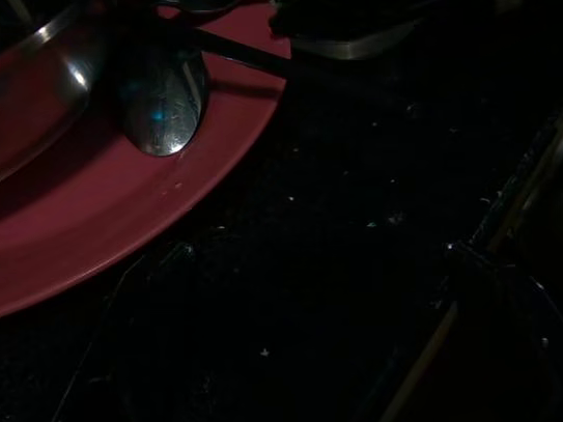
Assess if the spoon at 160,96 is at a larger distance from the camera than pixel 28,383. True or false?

true

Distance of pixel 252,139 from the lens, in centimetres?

14.0 cm, roughly.

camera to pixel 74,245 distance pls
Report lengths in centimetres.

Approximately 12.7 cm.

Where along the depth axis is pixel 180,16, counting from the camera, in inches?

I'd estimate 8.0 in.

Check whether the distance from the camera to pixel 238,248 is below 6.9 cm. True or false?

false

